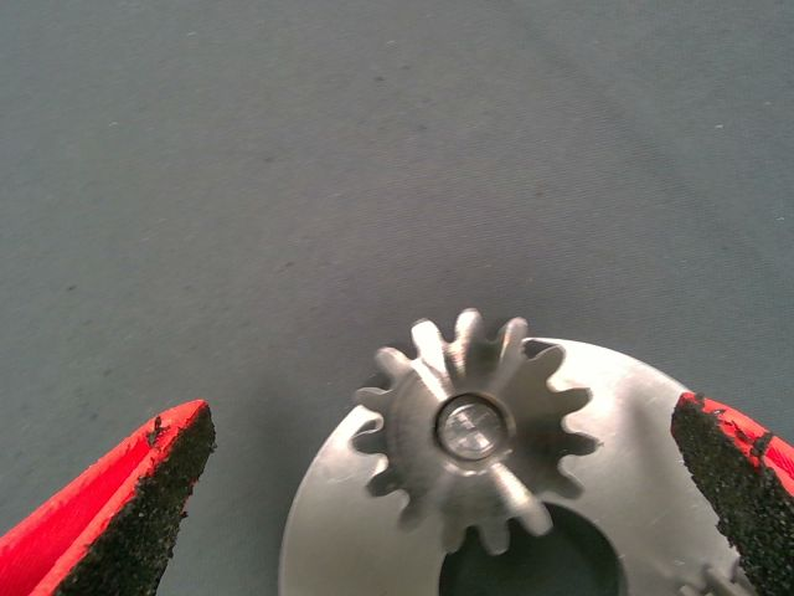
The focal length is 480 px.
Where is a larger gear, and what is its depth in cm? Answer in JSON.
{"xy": [473, 440], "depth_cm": 9.7}
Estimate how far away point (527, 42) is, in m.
0.14
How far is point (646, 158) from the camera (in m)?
0.14
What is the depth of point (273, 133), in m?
0.14
